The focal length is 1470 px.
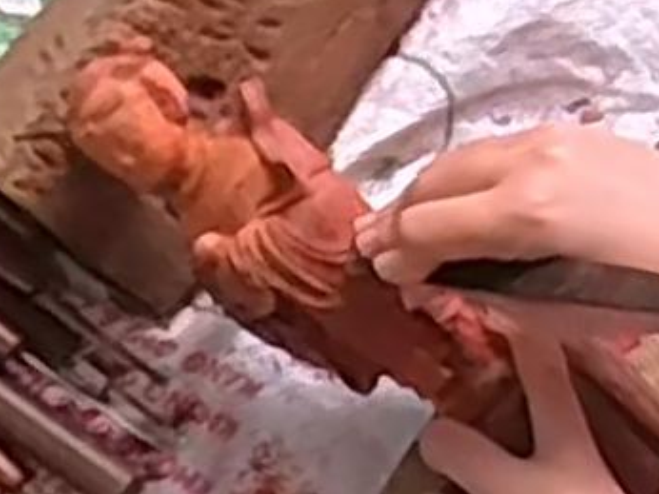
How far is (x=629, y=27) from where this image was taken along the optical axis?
64.1 cm

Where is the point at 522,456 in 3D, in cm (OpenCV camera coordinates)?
(6.9, 7.5, 52.5)

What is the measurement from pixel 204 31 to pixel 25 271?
0.434ft

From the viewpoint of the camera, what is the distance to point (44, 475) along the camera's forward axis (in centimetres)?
63.4

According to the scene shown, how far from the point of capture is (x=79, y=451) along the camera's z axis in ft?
2.042

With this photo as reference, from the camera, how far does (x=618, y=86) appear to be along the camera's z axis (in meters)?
0.645

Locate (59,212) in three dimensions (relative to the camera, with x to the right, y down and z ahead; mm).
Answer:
(-109, -14, 604)

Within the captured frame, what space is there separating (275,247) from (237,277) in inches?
0.77

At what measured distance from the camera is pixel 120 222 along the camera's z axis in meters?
0.617

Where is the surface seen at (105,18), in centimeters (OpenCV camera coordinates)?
(-9.2, -9.4, 61.4)

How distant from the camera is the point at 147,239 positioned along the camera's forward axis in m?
0.624

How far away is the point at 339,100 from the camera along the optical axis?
0.644 meters

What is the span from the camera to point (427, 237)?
468 millimetres

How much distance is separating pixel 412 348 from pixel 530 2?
17.0 cm

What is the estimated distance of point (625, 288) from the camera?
425 mm

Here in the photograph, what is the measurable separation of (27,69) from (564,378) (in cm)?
26.9
